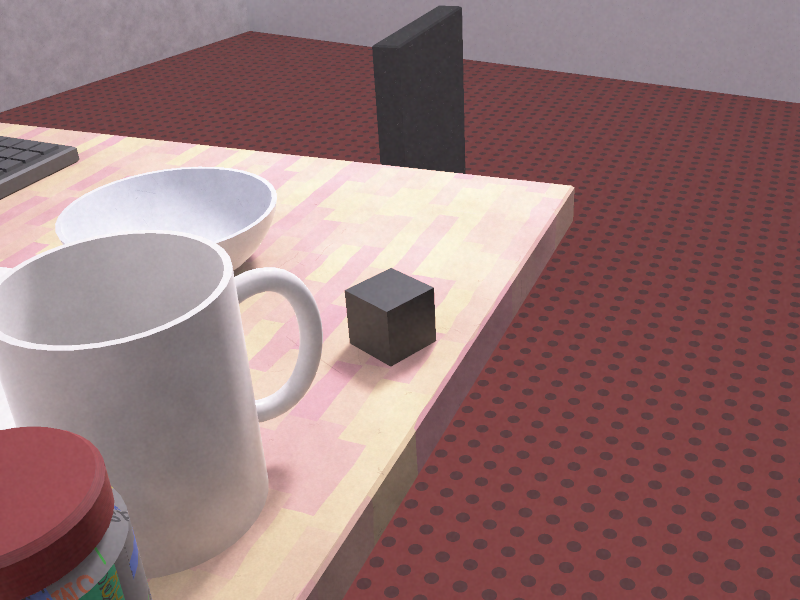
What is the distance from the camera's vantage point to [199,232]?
0.589m

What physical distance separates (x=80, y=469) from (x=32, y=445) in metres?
0.020

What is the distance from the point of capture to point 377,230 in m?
0.592

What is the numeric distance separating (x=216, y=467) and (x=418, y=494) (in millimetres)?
1281

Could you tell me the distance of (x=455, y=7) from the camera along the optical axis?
214.7 cm

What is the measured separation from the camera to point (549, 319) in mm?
2058

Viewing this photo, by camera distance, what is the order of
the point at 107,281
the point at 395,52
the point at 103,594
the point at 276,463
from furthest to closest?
the point at 395,52 > the point at 276,463 > the point at 107,281 > the point at 103,594

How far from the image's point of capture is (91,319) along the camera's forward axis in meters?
0.372

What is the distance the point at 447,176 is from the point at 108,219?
243mm

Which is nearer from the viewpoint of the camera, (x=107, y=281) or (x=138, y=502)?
(x=138, y=502)

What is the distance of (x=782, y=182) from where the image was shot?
2648mm

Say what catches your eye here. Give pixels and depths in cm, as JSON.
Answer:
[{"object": "block", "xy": [391, 316], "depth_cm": 44.0}]

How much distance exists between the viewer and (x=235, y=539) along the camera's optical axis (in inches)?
13.88

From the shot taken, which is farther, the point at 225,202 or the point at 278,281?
the point at 225,202

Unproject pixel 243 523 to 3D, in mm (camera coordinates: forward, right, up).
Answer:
(354, -62, -88)

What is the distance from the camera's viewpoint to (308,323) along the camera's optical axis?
37.5cm

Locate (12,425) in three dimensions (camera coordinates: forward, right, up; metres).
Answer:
(0.409, -0.177, -0.057)

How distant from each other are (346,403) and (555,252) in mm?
1970
